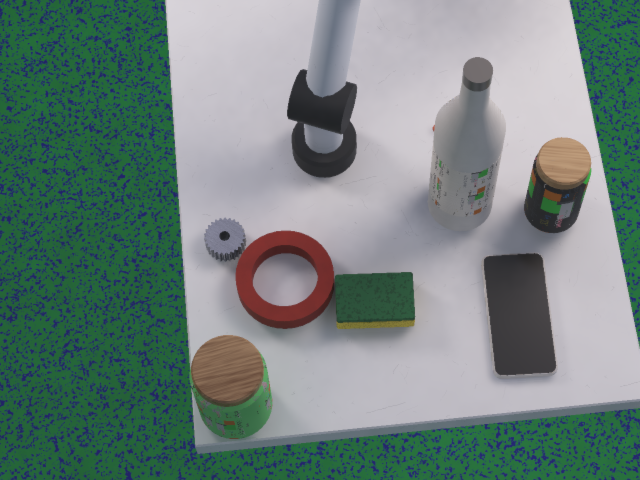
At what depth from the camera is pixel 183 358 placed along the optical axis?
104.75 inches

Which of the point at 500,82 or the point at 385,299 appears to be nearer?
the point at 385,299

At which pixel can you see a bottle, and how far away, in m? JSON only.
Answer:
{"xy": [466, 152], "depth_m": 1.568}

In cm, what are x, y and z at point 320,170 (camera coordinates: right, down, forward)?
(0.1, -8.2, 175.3)

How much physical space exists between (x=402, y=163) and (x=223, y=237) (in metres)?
0.233

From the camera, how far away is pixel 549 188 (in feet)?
5.376

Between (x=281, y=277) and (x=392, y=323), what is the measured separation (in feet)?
0.468

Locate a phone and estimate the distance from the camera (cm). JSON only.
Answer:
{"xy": [519, 316], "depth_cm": 168.6}

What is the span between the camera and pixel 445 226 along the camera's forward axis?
68.50 inches

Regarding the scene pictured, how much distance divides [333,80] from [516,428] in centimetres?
112.4

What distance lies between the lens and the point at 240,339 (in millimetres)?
1561

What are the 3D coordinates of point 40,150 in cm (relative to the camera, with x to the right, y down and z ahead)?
(-53.4, -17.1, 284.3)

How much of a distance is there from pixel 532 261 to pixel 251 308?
328mm

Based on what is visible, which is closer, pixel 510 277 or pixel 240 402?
pixel 240 402

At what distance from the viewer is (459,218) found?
1.710 meters

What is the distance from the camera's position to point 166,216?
2778mm

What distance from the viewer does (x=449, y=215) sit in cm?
170.9

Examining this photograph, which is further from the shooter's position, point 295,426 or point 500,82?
point 500,82

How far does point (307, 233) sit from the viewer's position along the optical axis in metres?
1.745
